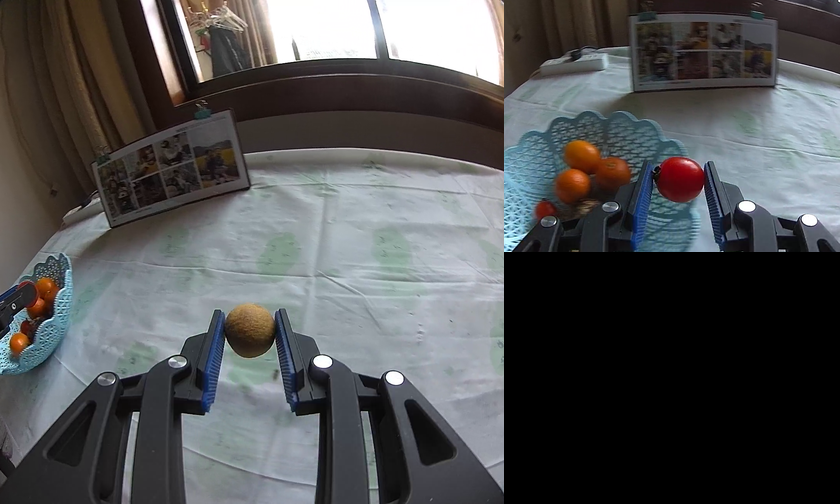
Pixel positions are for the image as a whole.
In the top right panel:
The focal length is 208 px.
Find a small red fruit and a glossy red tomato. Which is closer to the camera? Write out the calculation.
Small red fruit: pixel (546, 209), depth ≈ 15.9 cm
Glossy red tomato: pixel (681, 180), depth ≈ 11.5 cm
Comparison: 11.5 < 15.9
Closer to the camera: glossy red tomato
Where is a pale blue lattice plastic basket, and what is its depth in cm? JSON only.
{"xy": [520, 219], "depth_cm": 15.1}
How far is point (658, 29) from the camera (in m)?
0.347
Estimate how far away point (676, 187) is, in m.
0.114
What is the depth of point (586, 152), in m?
0.203
